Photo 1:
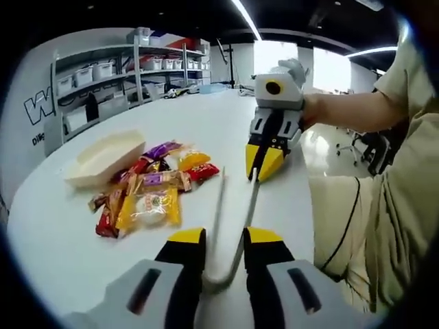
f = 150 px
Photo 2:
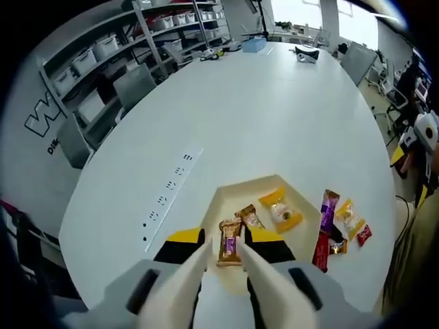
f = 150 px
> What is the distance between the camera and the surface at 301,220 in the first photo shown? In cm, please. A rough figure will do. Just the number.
13
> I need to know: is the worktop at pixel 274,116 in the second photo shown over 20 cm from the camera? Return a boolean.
True
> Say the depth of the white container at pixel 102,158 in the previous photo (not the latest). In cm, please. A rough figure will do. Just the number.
25
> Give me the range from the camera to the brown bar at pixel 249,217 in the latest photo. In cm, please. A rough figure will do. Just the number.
23
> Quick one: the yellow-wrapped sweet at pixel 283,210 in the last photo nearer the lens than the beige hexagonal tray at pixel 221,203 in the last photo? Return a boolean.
True
